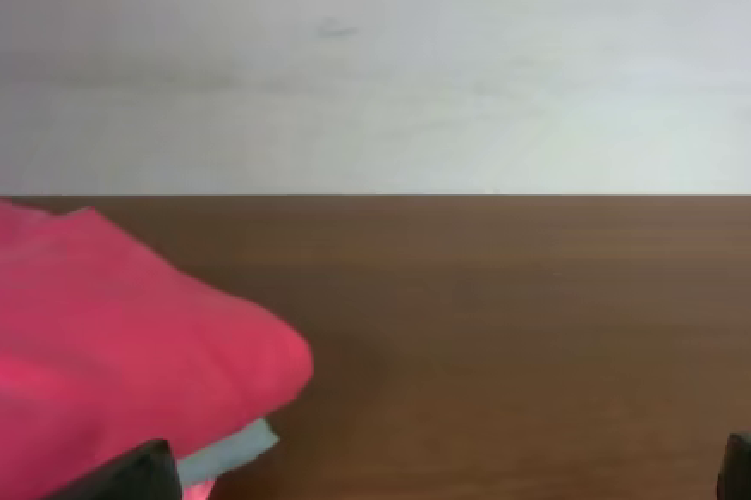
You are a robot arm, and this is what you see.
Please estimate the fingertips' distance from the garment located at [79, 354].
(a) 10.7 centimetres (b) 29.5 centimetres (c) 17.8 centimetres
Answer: c
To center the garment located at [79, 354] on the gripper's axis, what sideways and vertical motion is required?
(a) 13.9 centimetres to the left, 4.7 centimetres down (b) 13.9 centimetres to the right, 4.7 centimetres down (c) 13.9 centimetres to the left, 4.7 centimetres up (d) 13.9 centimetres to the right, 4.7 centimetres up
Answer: a
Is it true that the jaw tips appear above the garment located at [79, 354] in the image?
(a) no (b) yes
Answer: a
